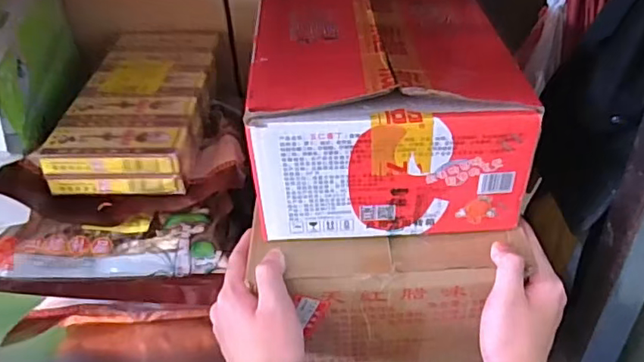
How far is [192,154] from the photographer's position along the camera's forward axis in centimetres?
57.3

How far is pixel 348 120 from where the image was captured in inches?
15.29

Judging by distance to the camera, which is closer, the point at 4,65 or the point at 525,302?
the point at 525,302

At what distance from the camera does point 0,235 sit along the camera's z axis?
1.783 ft

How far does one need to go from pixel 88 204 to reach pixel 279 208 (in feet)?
0.747

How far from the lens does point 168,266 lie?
522 mm

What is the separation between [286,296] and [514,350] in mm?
171

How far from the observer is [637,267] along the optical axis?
410 millimetres

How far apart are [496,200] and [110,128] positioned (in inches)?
14.52

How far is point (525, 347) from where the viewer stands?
0.388 m

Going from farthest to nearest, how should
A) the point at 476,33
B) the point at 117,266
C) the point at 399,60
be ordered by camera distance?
the point at 117,266 → the point at 476,33 → the point at 399,60

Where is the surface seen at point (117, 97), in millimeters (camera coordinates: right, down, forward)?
(-207, -85, 605)

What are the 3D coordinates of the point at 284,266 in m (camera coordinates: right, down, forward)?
(-0.027, 0.065, 0.428)

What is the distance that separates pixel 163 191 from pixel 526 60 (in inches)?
15.38

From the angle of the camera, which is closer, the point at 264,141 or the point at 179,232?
the point at 264,141

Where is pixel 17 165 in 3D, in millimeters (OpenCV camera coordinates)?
(-280, -13, 554)

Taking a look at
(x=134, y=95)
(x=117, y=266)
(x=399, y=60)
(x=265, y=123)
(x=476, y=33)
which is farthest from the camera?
(x=134, y=95)

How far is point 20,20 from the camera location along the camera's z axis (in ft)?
1.953

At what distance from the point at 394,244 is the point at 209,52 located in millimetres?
392

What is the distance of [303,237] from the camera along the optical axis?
0.449 m

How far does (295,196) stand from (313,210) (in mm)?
19

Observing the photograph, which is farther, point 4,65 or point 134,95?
point 134,95

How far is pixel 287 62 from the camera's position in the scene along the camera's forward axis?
0.443 metres
